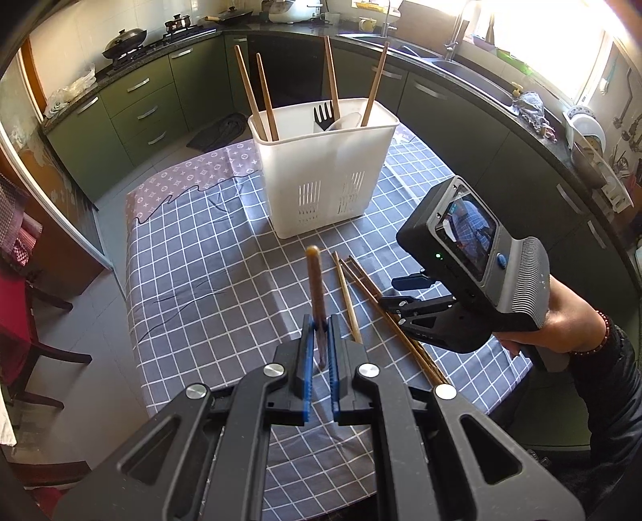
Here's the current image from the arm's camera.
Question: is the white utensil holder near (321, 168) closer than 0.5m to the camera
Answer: Yes

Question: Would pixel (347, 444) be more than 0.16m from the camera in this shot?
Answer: Yes

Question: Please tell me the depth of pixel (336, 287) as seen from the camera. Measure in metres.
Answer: 0.298m

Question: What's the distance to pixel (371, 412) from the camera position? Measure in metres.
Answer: 0.067m

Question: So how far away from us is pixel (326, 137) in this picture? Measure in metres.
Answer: 0.197m

